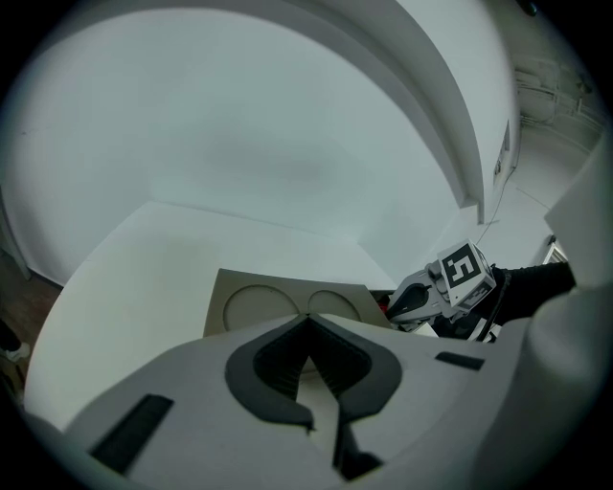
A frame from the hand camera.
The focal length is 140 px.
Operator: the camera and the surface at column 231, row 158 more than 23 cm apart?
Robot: Yes.
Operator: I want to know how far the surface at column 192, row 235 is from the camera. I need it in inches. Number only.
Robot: 10.6
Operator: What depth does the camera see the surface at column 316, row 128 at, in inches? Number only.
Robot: 13.4
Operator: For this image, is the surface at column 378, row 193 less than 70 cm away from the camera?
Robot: Yes.
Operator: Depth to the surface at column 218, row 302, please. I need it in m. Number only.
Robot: 0.122
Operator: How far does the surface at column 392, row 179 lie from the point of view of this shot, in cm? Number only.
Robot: 51.7
